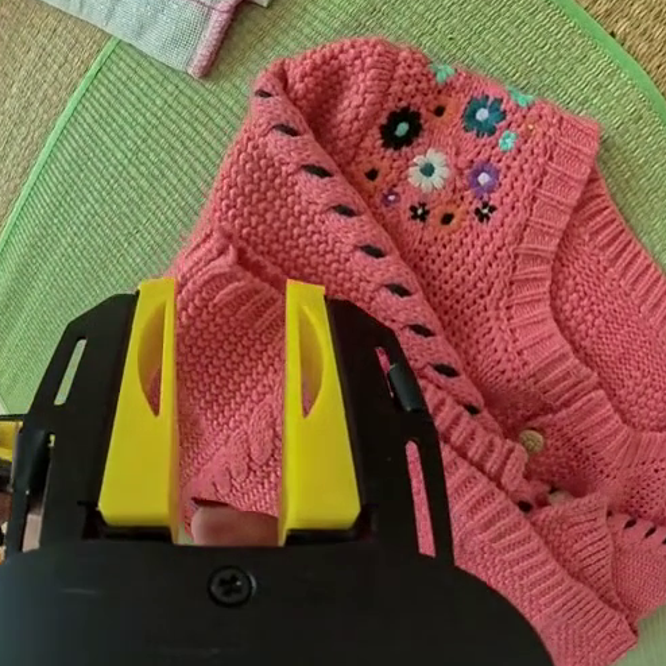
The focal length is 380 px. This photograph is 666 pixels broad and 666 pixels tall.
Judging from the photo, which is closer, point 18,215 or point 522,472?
point 522,472

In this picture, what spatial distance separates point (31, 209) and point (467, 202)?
36.1 centimetres

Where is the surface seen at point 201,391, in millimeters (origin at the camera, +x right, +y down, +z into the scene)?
(-77, 36, 216)

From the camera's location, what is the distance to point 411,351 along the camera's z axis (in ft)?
0.642

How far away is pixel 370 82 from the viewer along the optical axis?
16.6cm

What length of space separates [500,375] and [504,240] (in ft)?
0.227

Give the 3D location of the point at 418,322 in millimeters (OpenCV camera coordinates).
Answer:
(43, -5, 192)

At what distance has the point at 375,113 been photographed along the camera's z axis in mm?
176

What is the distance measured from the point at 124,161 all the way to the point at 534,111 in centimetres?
27.1

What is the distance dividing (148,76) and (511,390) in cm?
31.2

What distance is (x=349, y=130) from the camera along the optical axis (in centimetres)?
18.1

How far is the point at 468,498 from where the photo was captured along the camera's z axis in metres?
0.192

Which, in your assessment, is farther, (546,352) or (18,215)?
(18,215)

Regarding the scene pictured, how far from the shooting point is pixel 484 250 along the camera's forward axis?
0.192 metres

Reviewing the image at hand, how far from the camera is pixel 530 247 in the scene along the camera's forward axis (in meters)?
0.185

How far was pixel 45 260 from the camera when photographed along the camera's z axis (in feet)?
0.915

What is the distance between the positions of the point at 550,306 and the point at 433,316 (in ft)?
0.227

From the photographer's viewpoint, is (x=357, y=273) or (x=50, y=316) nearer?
(x=357, y=273)

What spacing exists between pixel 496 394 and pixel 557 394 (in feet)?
0.116

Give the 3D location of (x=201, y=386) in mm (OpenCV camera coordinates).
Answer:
(-76, 32, 214)

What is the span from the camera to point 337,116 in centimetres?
17.9
